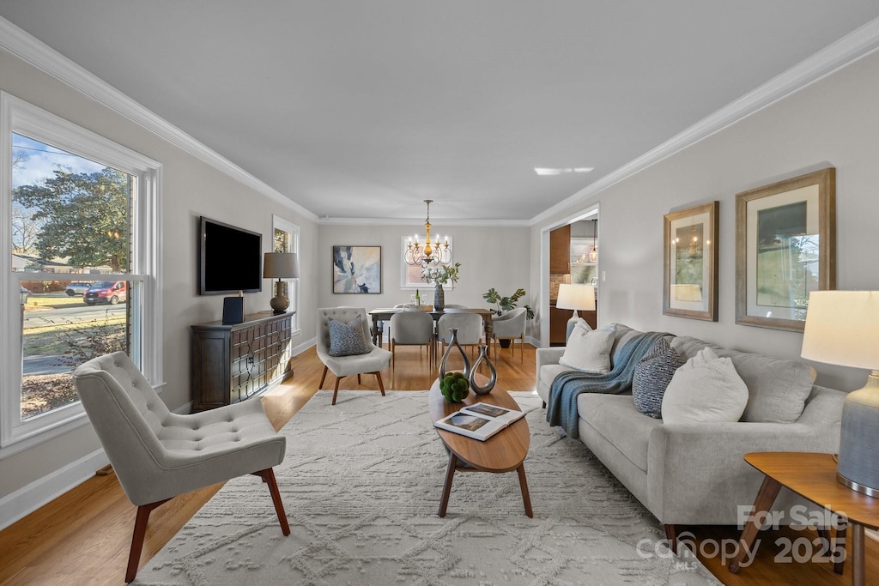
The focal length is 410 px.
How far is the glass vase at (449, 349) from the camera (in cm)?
288.1
